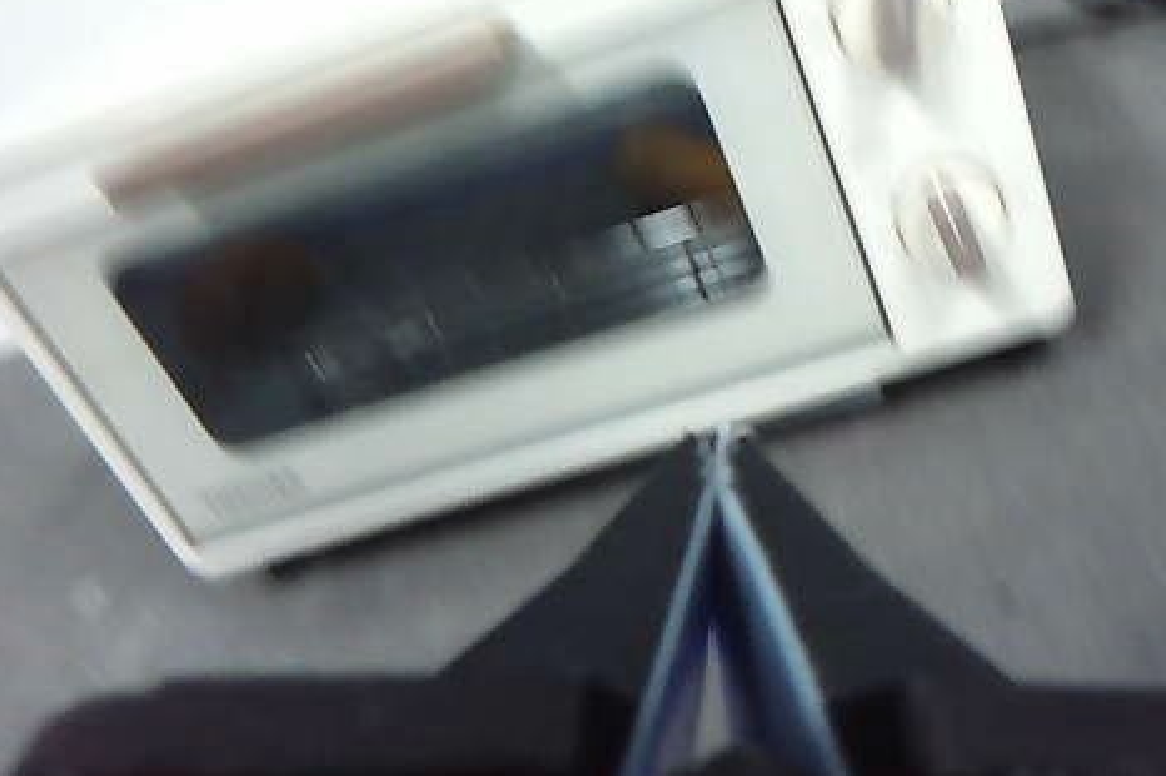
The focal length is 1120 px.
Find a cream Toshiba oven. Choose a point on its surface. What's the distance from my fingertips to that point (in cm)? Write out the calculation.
Where the fingertips would meet: pixel (724, 459), depth ≈ 13.4 cm
Cream Toshiba oven: pixel (709, 176), depth ≈ 37.7 cm
Ahead = object depth - fingertip depth = 37.7 - 13.4 = 24.3 cm
Right of the fingertips ≈ -0.5 cm
Down from the fingertips ≈ -4.8 cm
Total distance = √(ahead² + right² + down²) = √(24.3² + (-0.5)² + (-4.8)²) = 24.8 cm
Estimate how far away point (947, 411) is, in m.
0.42
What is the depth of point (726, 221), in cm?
38.6
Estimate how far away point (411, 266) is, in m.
0.40
